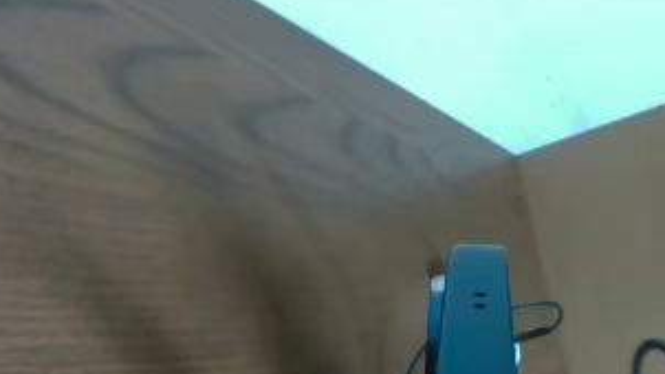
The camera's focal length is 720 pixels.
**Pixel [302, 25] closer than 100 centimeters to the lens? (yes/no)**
yes

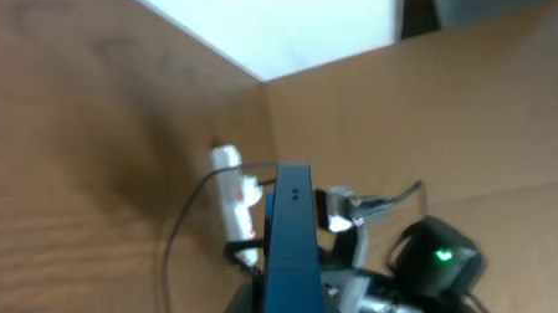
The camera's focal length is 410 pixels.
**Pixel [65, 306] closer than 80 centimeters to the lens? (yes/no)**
yes

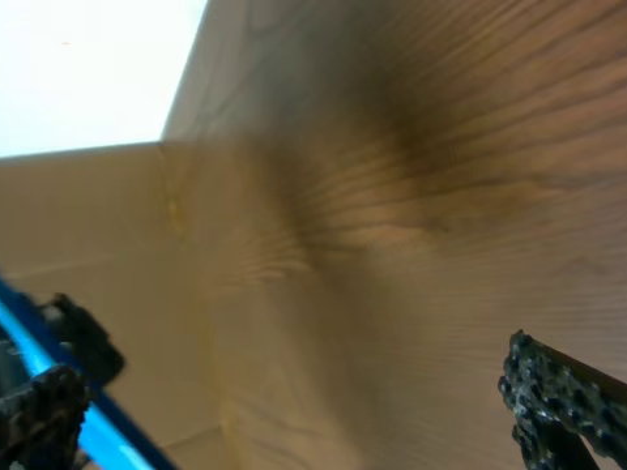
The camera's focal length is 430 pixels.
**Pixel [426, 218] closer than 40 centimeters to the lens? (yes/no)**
yes

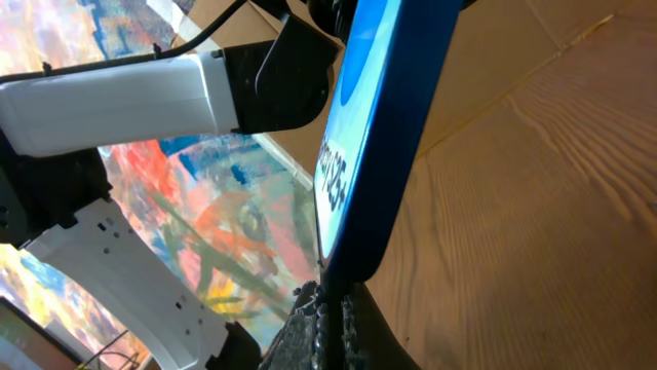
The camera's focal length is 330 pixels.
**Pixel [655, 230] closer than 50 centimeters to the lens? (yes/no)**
yes

